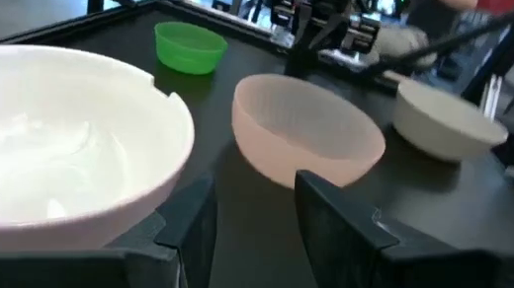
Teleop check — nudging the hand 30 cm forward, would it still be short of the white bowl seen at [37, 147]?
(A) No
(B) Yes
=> A
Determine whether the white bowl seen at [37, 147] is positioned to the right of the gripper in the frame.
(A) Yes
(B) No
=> B
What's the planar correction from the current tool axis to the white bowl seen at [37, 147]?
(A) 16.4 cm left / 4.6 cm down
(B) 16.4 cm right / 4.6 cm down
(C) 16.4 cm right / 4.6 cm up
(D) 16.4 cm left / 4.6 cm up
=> A
